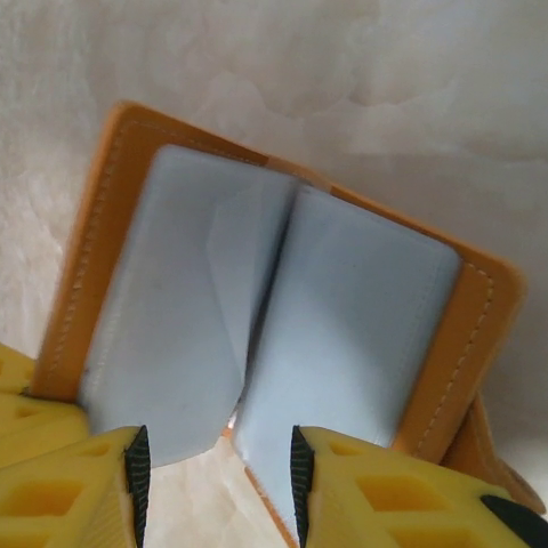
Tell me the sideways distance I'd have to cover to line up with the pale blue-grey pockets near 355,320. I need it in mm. 31 mm to the right or so.
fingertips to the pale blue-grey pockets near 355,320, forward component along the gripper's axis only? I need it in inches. About 0.8 in along the axis.
